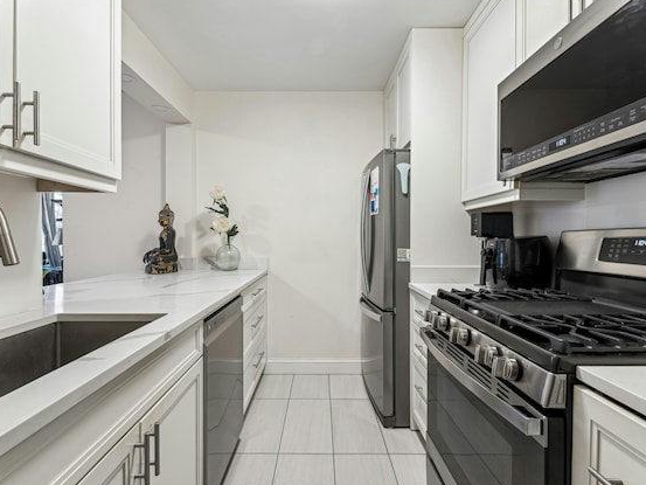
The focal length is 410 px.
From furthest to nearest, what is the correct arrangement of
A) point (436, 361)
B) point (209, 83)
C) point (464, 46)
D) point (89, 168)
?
point (209, 83) > point (464, 46) > point (436, 361) > point (89, 168)

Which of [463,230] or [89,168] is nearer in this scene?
[89,168]

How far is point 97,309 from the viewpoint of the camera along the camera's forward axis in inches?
56.0

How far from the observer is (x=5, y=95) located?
2.85 ft

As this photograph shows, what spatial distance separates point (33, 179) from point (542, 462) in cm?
175

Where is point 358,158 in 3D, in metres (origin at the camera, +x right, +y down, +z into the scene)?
(0.30, -0.74, 3.58)

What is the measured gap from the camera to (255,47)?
8.90 feet

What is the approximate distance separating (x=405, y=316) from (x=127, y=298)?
1606 millimetres

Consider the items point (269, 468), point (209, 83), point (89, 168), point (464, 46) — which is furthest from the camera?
point (209, 83)

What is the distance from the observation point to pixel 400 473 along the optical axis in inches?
81.0

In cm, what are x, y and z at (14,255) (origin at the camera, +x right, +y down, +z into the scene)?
(-71, 3, 90)

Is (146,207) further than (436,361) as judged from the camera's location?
Yes

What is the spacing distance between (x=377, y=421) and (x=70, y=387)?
230cm

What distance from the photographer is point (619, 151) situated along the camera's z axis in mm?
1265

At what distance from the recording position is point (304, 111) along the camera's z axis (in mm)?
3566

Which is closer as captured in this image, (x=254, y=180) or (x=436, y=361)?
(x=436, y=361)

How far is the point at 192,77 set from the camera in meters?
3.21

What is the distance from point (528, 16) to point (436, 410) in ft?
5.51

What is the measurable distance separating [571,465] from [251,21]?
2.52 meters

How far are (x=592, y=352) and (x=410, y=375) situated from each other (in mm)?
1719

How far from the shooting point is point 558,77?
1.46 metres

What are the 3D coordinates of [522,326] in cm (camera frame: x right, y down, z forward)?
(53, 22, 111)

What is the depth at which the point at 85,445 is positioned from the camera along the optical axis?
741mm
